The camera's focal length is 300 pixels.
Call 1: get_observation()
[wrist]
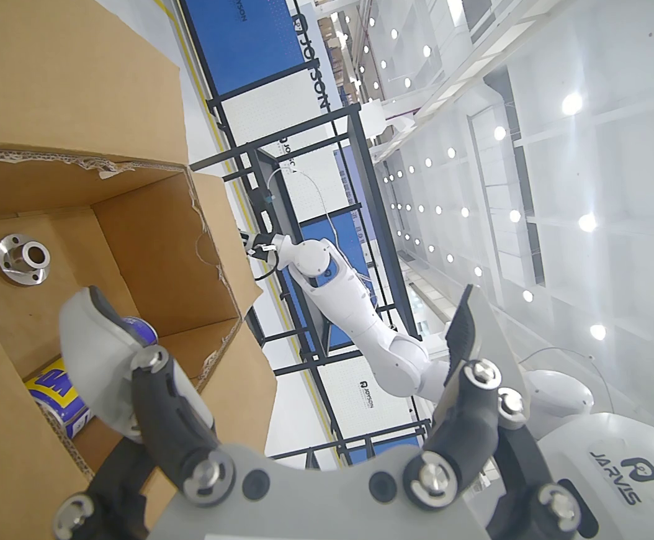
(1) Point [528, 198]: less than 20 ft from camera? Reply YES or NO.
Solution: YES
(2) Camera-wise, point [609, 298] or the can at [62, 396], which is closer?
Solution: the can at [62, 396]
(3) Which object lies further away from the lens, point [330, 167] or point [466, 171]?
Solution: point [466, 171]
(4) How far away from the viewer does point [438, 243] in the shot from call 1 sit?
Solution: 21.4 ft
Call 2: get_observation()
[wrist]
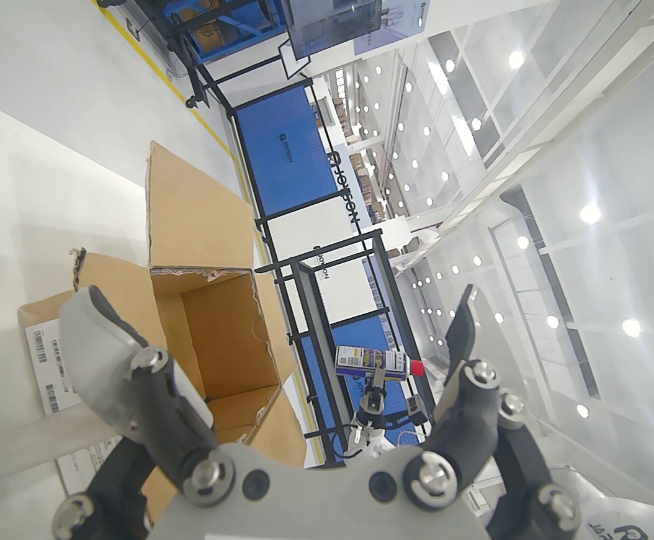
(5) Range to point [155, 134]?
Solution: 6.3 ft
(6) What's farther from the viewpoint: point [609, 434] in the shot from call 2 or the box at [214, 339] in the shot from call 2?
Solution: point [609, 434] in the shot from call 2
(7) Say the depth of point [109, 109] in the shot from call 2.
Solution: 5.0 ft
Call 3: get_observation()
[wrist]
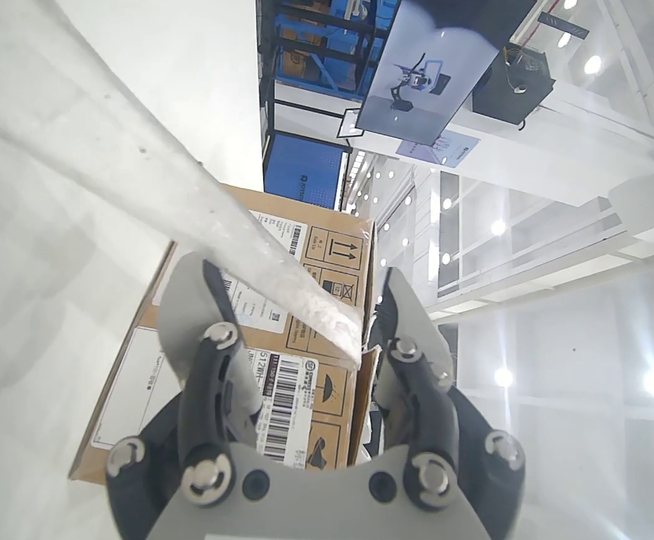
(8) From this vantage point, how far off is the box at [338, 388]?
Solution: 0.7 ft
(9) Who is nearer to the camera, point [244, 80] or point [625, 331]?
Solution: point [244, 80]
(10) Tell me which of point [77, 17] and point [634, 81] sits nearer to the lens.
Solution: point [77, 17]
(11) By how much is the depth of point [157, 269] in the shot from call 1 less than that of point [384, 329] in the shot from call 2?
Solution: 9.2 ft
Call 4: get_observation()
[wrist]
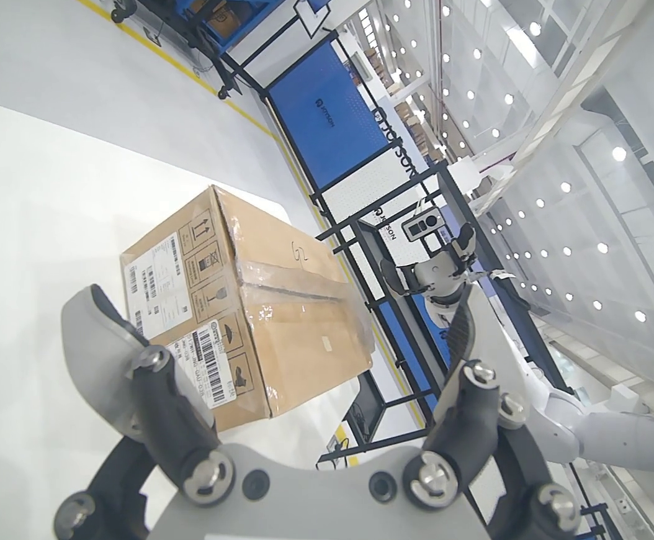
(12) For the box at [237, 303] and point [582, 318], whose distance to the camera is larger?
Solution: point [582, 318]
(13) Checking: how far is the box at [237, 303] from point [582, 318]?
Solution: 22.7 ft
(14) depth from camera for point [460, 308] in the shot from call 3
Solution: 16.3 ft
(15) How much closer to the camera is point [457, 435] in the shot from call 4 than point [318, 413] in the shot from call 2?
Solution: 10.2 ft
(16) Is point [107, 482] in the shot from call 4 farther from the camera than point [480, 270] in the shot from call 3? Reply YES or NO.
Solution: NO
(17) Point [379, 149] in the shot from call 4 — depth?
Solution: 10.5 ft
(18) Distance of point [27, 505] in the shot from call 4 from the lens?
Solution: 0.6 ft
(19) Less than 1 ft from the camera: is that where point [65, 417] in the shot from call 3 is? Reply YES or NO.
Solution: YES
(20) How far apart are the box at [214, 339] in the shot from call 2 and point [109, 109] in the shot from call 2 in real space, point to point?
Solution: 5.5 ft
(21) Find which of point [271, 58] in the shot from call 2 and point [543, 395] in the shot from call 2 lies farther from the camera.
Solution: point [543, 395] in the shot from call 2
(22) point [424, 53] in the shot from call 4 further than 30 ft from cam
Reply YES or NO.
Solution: NO
